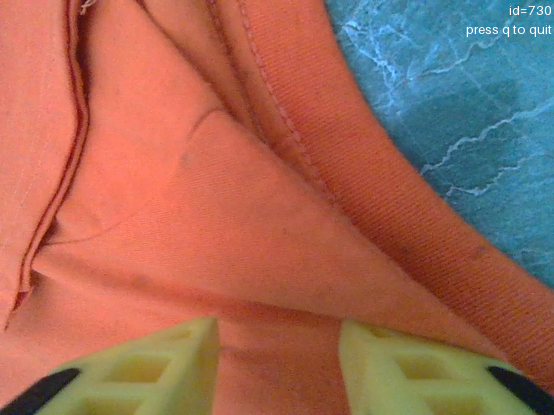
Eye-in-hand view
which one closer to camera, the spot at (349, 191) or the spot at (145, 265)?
the spot at (349, 191)
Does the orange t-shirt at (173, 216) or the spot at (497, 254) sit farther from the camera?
the orange t-shirt at (173, 216)
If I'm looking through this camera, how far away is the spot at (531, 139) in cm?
7.0 cm
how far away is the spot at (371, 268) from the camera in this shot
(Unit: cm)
7.5 cm
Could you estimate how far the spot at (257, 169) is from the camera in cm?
8.3 cm
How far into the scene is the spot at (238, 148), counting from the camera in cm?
8.5 cm
